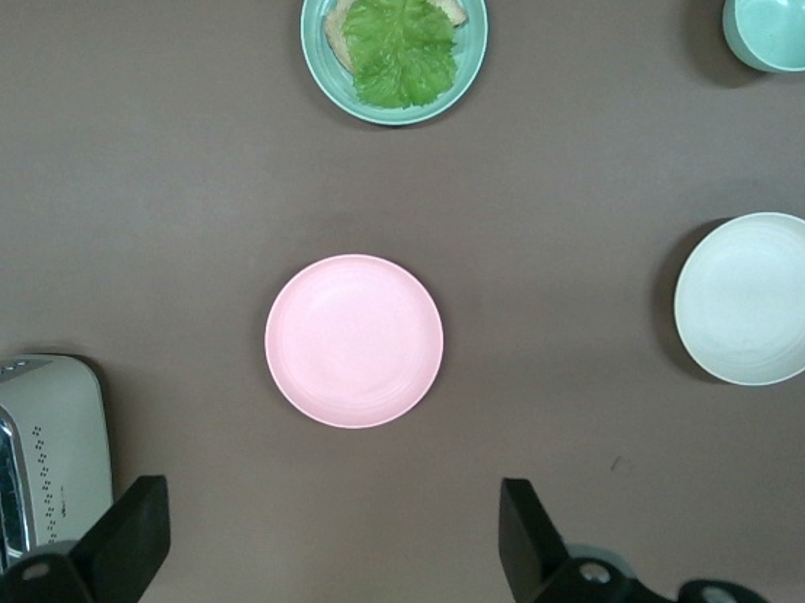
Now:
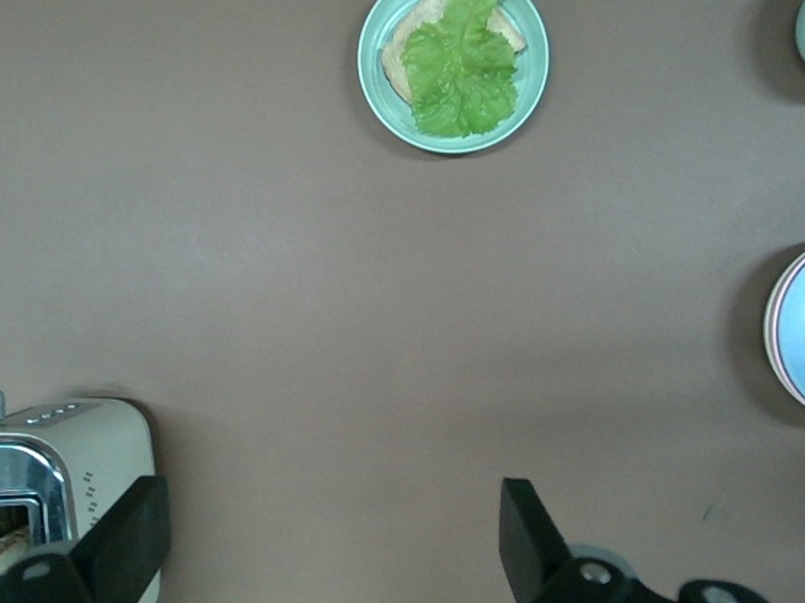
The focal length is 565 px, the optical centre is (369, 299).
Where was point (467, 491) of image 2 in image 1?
[400, 443]
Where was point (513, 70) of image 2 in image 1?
[452, 44]
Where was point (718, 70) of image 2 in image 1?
[650, 50]
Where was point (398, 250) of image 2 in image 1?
[339, 217]
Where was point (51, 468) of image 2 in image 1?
[0, 424]
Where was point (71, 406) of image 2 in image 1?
[21, 363]
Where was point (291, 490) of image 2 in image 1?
[236, 441]
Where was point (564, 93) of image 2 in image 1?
[503, 67]
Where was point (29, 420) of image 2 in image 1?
out of view
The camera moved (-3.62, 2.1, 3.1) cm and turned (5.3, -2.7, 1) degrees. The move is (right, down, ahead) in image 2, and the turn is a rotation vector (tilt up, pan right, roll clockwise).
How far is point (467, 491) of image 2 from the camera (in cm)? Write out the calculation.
Same point in image 1: (400, 443)
Lens distortion: small
Without the rotation = (400, 443) rotated by (-5.3, 2.7, -1) degrees = (431, 500)
Disparity in x = 431 − 467 = -36 px
Pixels from centre = 431 − 369 = 62 px
Depth = (focal length × move right − pixels from centre × move ahead) ÷ disparity = (565 × (-3.62) − 62 × 3.1) ÷ (-36) = (-2045.3 − 192.2) ÷ (-36) = -2237.5 ÷ (-36) = 62.2 cm
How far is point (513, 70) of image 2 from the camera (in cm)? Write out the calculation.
Same point in image 1: (452, 44)
Lens distortion: small
Without the rotation = (452, 44) rotated by (-5.3, 2.7, -1) degrees = (472, 101)
Disparity in x = 472 − 513 = -41 px
Pixels from centre = 472 − 369 = 103 px
Depth = (focal length × move right − pixels from centre × move ahead) ÷ disparity = (565 × (-3.62) − 103 × 3.1) ÷ (-41) = (-2045.3 − 319.3) ÷ (-41) = -2364.6 ÷ (-41) = 57.7 cm
